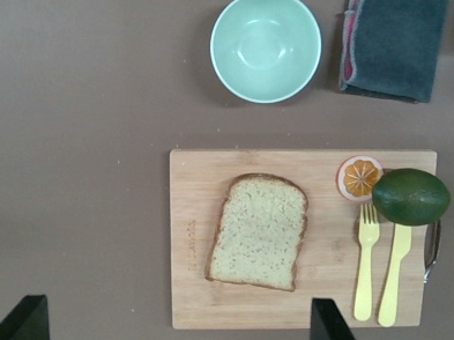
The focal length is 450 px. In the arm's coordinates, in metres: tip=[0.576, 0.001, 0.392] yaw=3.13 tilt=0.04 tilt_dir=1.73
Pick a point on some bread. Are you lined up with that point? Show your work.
Bread: pixel (262, 222)
Going straight down, the gripper lands at: (198, 145)
Offset right in the image ≈ 0.077 m
Offset up in the image ≈ -0.093 m
Image right, in the arm's axes = (cos(yaw), sin(yaw)) = (cos(3.13), sin(3.13)) = (-1.000, 0.012)
Image up, in the arm's axes = (-sin(yaw), cos(yaw)) = (-0.012, -1.000)
Move = offset right * image right + offset up * image up = 0.077 * (-1.000, 0.012) + (-0.093) * (-0.012, -1.000) = (-0.076, 0.094) m
Target = tip + move = (0.576, 0.001) + (-0.076, 0.094) = (0.500, 0.095) m
Length of the move = sqrt((-0.076)^2 + 0.094^2) = 0.121 m
Lined up (within 0.02 m)? 0.121 >= 0.02, so no
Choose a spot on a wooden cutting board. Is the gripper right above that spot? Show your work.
Wooden cutting board: pixel (201, 174)
Going straight down, the gripper lands at: (198, 145)
Offset right in the image ≈ 0.002 m
Offset up in the image ≈ -0.034 m
Image right, in the arm's axes = (cos(yaw), sin(yaw)) = (cos(3.13), sin(3.13)) = (-1.000, 0.012)
Image up, in the arm's axes = (-sin(yaw), cos(yaw)) = (-0.012, -1.000)
Move = offset right * image right + offset up * image up = 0.002 * (-1.000, 0.012) + (-0.034) * (-0.012, -1.000) = (-0.002, 0.034) m
Target = tip + move = (0.576, 0.001) + (-0.002, 0.034) = (0.574, 0.035) m
Length of the move = sqrt((-0.002)^2 + 0.034^2) = 0.034 m
Lined up (within 0.02 m)? 0.034 >= 0.02, so no
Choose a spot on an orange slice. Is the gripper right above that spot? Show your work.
Orange slice: pixel (361, 172)
Going straight down, the gripper lands at: (198, 145)
Offset right in the image ≈ 0.199 m
Offset up in the image ≈ -0.036 m
Image right, in the arm's axes = (cos(yaw), sin(yaw)) = (cos(3.13), sin(3.13)) = (-1.000, 0.012)
Image up, in the arm's axes = (-sin(yaw), cos(yaw)) = (-0.012, -1.000)
Move = offset right * image right + offset up * image up = 0.199 * (-1.000, 0.012) + (-0.036) * (-0.012, -1.000) = (-0.199, 0.038) m
Target = tip + move = (0.576, 0.001) + (-0.199, 0.038) = (0.377, 0.039) m
Length of the move = sqrt((-0.199)^2 + 0.038^2) = 0.203 m
Lined up (within 0.02 m)? 0.203 >= 0.02, so no
